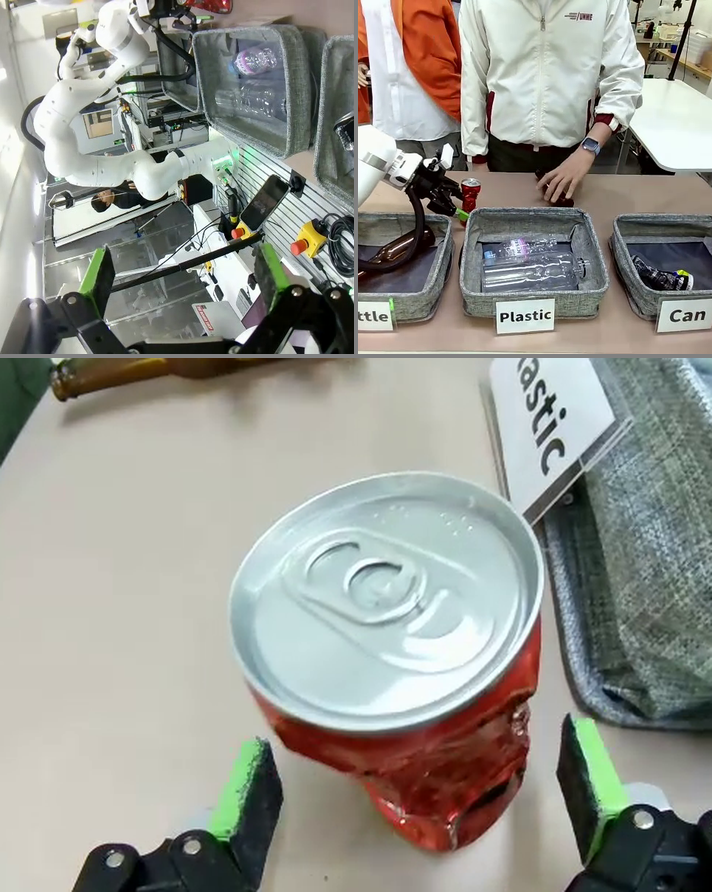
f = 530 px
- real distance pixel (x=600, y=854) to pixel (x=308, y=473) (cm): 21.3
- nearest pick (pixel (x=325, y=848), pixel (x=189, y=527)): pixel (x=325, y=848)
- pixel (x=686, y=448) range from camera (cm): 12.9
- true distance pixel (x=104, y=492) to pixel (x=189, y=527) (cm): 5.9
